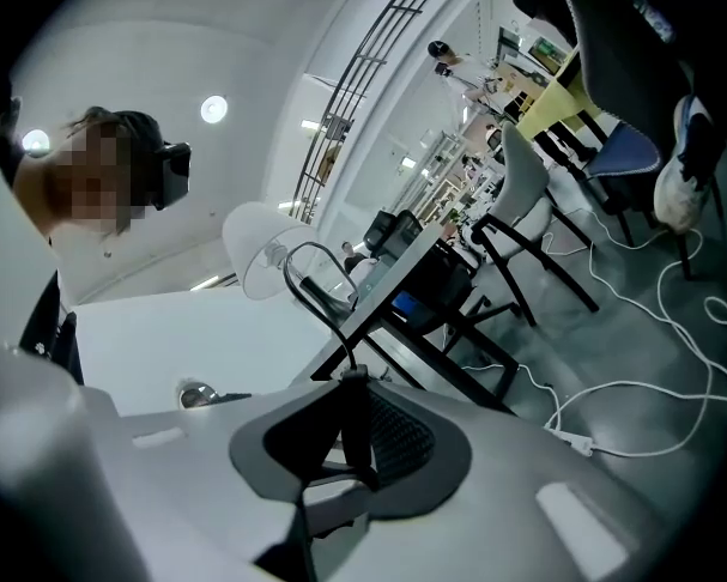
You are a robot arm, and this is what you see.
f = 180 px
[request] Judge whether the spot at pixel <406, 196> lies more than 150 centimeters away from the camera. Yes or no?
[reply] yes
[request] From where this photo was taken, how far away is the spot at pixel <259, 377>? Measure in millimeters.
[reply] about 1754 millimeters
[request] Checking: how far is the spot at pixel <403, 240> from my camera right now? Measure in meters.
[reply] about 1.371 meters
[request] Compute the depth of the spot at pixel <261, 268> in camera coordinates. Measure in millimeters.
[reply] about 390 millimeters
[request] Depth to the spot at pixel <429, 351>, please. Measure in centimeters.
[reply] about 35.6 centimeters
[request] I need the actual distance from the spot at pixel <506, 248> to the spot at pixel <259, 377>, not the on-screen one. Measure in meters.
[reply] about 2.396 meters
